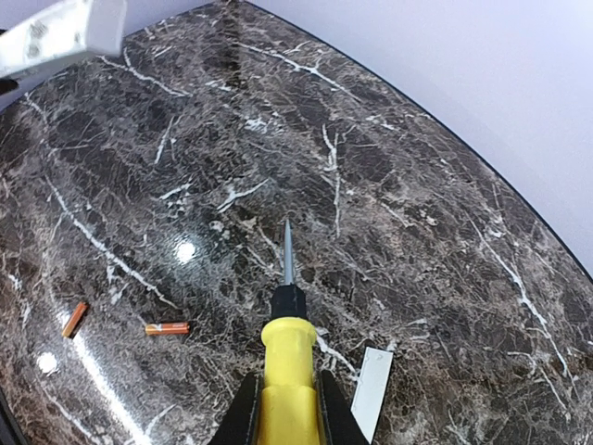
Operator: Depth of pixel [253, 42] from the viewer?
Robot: 516 mm
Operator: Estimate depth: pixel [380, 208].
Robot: 370 mm
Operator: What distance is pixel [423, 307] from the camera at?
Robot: 317 mm
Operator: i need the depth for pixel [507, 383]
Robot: 277 mm
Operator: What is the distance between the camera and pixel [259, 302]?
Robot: 307 mm
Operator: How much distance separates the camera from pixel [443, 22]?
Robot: 369 mm
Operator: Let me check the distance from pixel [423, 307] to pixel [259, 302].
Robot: 177 mm
